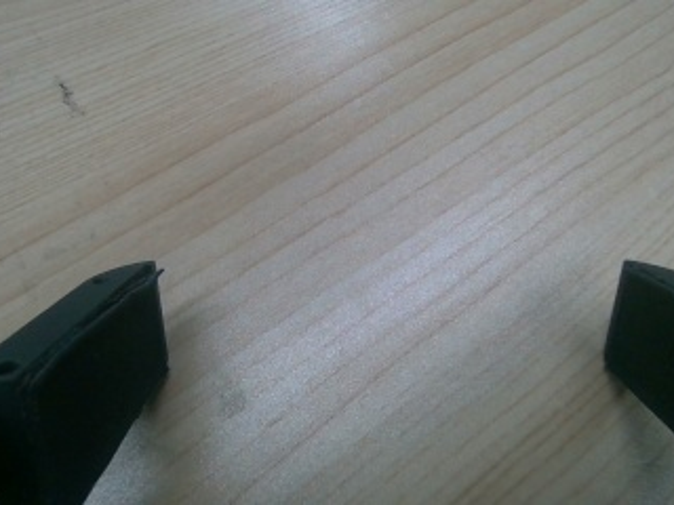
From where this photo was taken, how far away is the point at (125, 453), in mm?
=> 89
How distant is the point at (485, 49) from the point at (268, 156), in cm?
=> 7.5
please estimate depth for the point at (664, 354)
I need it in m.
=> 0.074
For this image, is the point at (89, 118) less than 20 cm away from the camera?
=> Yes
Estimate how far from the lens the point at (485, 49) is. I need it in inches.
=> 5.4
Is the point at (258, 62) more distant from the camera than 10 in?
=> No
